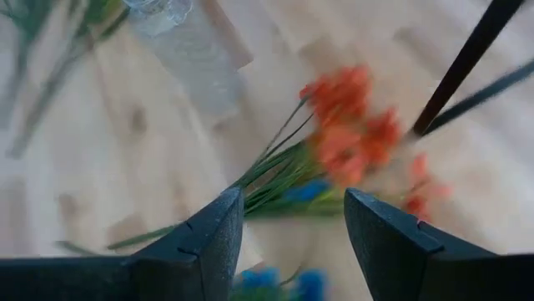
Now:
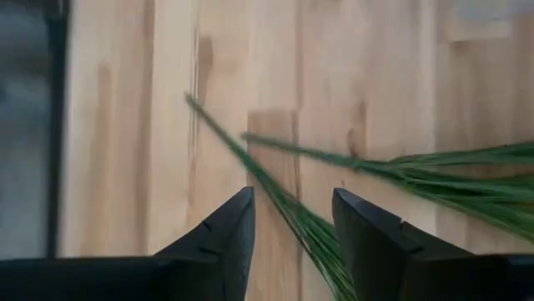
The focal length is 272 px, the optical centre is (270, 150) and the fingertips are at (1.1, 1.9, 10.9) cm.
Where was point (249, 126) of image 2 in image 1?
[110, 239]
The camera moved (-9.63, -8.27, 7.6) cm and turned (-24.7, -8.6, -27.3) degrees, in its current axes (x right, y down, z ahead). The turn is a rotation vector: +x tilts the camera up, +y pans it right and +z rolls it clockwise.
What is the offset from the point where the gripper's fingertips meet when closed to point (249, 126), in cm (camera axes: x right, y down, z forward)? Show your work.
Match in image 1: (110, 239)
Lens distortion: small
Corrected for the turn = (110, 239) rotated by (24.7, 8.6, 27.3) degrees = (164, 52)
Shift in x = 164 − 249 = -85 px
Pixels from centre = 164 − 270 = -106 px
Depth = (focal length × move right − pixels from centre × move ahead) ÷ shift = (272 × (-9.63) − (-106) × 7.6) ÷ (-85) = (-2619.36 − (-805.6)) ÷ (-85) = -1813.76 ÷ (-85) = 21.3 cm
Right of the camera = (x − centre x) × depth ÷ focal length = (249 − 270) × 21.3 ÷ 272 = -1.6 cm
Down from the camera = (y − centre y) × depth ÷ focal length = (126 − 150) × 21.3 ÷ 272 = -1.9 cm
Offset = (right, down, depth) − fingertips = (-1.6, -1.9, 21.3) − (1.1, 1.9, 10.9) = (-2.7, -3.8, 10.4) cm
Would closing now pinch that exact spot? no
